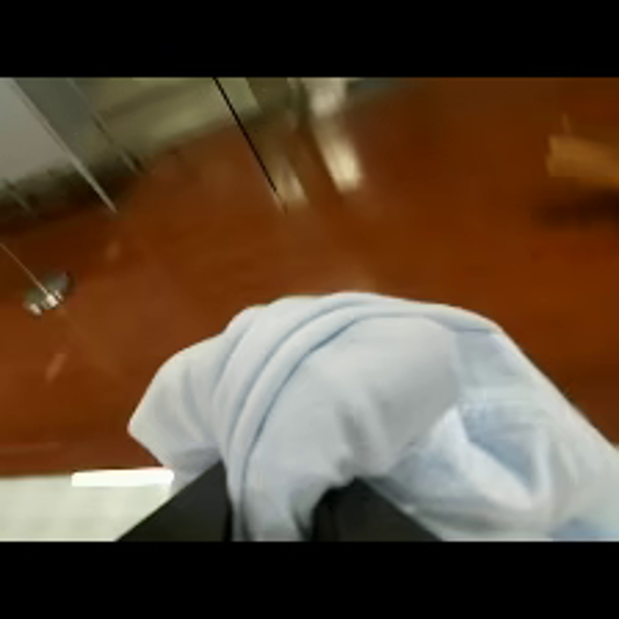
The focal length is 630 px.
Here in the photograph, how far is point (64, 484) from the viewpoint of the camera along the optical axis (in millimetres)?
833

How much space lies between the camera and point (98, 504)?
0.787m

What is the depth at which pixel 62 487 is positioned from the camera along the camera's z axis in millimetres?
833

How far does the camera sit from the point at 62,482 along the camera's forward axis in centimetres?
83.9

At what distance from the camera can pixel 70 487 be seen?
82.6 centimetres
